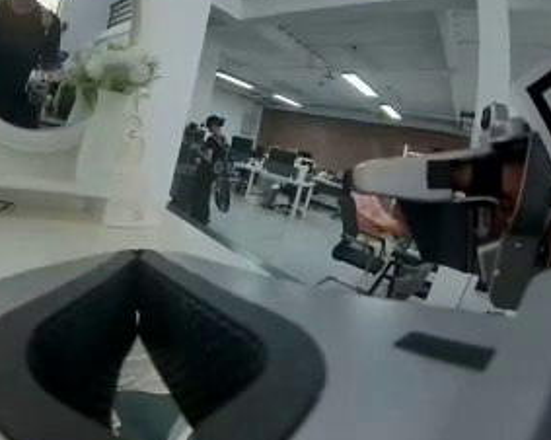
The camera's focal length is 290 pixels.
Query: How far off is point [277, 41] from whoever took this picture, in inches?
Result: About 138.3 inches
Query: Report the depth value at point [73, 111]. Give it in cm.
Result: About 55.0 centimeters
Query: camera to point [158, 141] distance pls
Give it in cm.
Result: About 79.3 centimeters
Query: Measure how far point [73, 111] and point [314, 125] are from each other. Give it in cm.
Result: About 658.0 centimeters
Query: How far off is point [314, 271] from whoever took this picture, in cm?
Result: About 401.0 centimeters
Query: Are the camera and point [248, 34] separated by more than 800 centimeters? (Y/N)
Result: N
